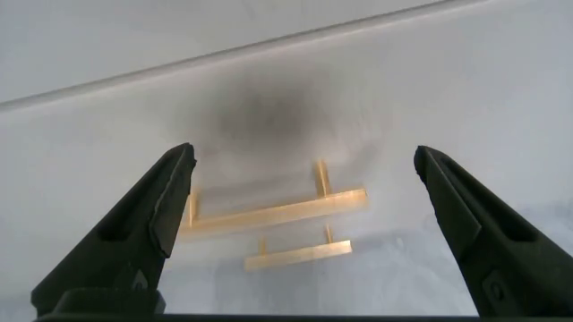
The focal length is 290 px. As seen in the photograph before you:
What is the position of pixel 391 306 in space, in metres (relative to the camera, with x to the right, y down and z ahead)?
(0.207, 0.288, 0.563)

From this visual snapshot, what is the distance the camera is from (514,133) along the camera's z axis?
0.263 m

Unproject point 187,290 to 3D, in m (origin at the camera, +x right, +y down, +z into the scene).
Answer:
(-0.220, 0.293, 0.642)

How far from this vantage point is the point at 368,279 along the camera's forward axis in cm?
58.9

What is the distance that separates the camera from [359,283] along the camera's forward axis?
1.932 ft

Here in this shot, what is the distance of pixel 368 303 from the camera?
0.571 metres

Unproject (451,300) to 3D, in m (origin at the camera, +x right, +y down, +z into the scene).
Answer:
(0.318, 0.271, 0.550)

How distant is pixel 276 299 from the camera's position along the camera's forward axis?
603mm

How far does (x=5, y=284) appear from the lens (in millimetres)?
389

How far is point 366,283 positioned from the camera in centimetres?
58.7

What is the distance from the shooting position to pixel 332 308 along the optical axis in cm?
57.9

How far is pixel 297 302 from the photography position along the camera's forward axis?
59.3 cm
